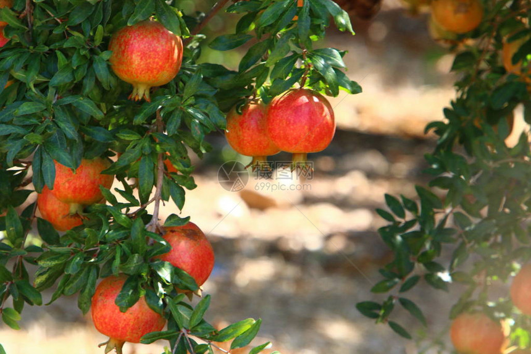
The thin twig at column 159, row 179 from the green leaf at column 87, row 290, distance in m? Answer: 0.16 m
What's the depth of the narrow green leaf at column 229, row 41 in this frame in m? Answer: 1.12 m
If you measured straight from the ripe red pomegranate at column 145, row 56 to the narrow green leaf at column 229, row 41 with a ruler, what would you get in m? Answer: 0.15 m
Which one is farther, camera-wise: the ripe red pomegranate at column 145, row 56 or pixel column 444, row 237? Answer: pixel column 444, row 237
